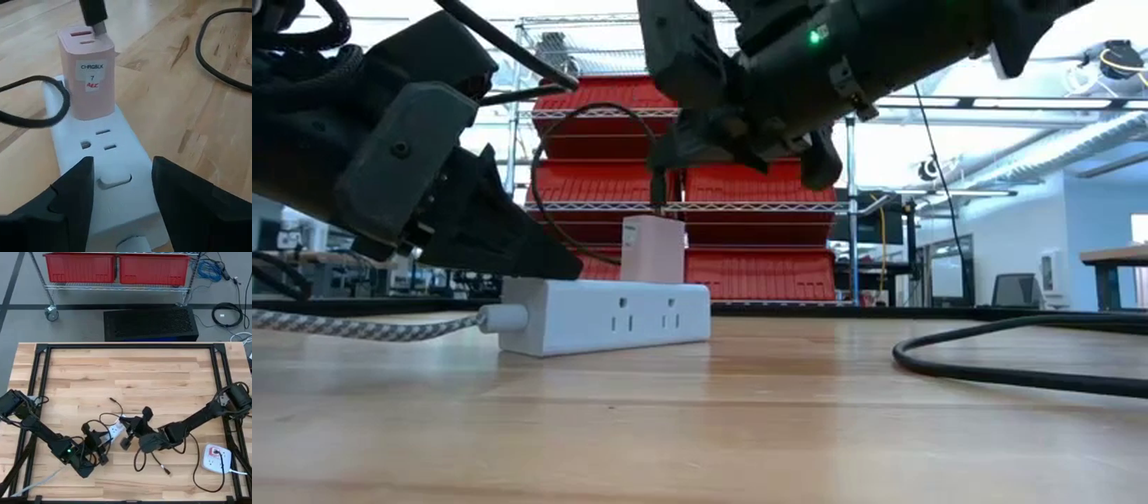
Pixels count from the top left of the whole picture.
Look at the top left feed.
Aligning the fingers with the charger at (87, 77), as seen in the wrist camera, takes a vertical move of four centimetres up.
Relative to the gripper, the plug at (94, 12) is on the left.
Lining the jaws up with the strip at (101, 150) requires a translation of one centimetre left and zero centimetres up.
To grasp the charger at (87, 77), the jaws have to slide left.
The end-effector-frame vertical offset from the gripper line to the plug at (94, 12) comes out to seven centimetres up.
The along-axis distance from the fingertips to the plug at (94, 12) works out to three centimetres.
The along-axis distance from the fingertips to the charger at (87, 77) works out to three centimetres.
